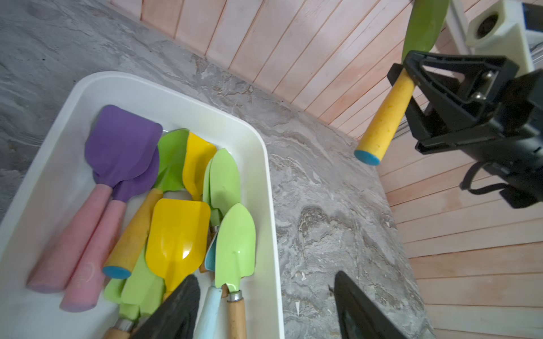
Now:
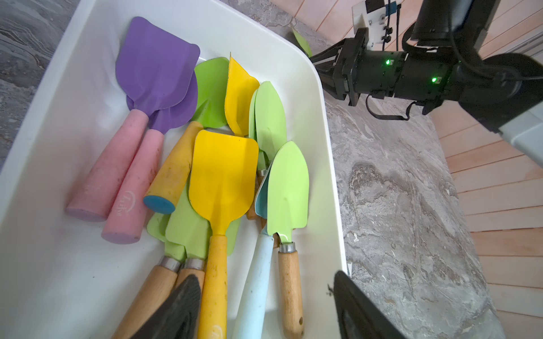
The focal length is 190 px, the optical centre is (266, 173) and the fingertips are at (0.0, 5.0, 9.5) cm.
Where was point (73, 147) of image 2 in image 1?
[40, 228]
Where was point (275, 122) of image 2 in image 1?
[229, 181]
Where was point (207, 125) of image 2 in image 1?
[167, 189]
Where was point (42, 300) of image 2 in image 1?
out of view
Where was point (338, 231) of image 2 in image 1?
[276, 281]
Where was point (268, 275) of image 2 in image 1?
[214, 326]
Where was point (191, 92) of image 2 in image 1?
[153, 163]
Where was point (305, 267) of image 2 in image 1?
[251, 312]
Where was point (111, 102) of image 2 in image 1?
[78, 178]
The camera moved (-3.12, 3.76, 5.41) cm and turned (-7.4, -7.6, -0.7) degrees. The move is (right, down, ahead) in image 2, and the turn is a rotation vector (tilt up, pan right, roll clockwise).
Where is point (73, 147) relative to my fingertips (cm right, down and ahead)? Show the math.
In image 1: (40, 228)
Lens distortion: small, but non-square pixels can throw off triangulation
Depth by eye: about 14.3 cm
Right of the camera: about -14.6 cm
Down from the camera: about -1.8 cm
Offset = (right, down, depth) - fingertips = (-14.6, -1.8, 14.3) - (0.0, 5.0, 9.5) = (-14.6, -6.8, 4.8) cm
Would the fingertips close on that exact spot? no
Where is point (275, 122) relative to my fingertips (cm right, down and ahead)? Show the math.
In image 1: (229, 181)
Lens distortion: small, but non-square pixels can throw off triangulation
Depth by eye: about 27.2 cm
Right of the camera: about 1.3 cm
Down from the camera: about -6.8 cm
Offset = (right, down, depth) - fingertips = (1.3, -6.8, 27.2) - (0.0, 5.0, 9.5) = (1.3, -11.8, 17.7) cm
Would the fingertips close on that exact spot? no
